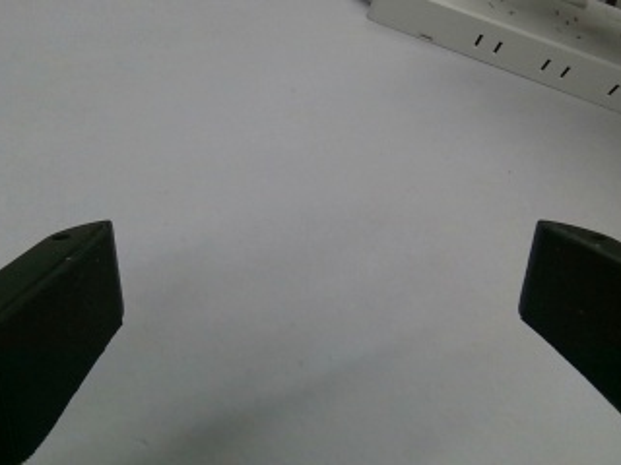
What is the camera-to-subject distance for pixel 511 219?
7.79 inches

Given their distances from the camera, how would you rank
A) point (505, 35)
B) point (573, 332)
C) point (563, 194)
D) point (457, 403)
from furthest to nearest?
point (505, 35), point (563, 194), point (457, 403), point (573, 332)

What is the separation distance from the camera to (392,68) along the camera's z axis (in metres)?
0.242

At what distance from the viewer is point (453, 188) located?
20.0cm

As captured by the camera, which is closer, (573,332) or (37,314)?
(37,314)

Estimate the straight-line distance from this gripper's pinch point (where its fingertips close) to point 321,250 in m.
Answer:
0.054

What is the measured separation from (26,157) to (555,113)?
27.6cm

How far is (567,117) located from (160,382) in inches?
10.35

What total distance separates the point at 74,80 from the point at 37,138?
0.122 ft

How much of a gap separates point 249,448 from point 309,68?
0.602 feet

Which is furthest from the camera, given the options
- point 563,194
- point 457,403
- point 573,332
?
point 563,194

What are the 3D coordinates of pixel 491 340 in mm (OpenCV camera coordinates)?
(68, 41, 162)

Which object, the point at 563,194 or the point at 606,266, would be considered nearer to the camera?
the point at 606,266

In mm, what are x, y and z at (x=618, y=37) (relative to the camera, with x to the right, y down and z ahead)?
(192, -122, 269)

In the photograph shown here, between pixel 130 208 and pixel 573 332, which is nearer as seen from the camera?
pixel 573 332

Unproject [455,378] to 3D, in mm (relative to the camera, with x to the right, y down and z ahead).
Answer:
(51, 52, 150)

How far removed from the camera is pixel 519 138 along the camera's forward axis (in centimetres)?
23.3

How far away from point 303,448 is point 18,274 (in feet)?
0.316

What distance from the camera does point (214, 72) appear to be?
0.680ft

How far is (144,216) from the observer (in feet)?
0.513

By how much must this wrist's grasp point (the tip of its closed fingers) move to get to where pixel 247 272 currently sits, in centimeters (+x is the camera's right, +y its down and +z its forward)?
(-2.8, 1.2, 4.2)

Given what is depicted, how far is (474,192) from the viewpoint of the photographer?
7.96 inches

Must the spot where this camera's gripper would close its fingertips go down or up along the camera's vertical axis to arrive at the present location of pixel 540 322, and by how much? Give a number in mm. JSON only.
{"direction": "down", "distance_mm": 18}

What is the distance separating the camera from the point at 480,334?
0.531 ft

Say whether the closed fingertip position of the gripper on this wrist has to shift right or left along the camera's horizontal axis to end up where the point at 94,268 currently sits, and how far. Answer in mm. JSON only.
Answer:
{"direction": "left", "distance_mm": 46}

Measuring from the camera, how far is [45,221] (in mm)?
146

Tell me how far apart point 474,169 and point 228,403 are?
6.26 inches
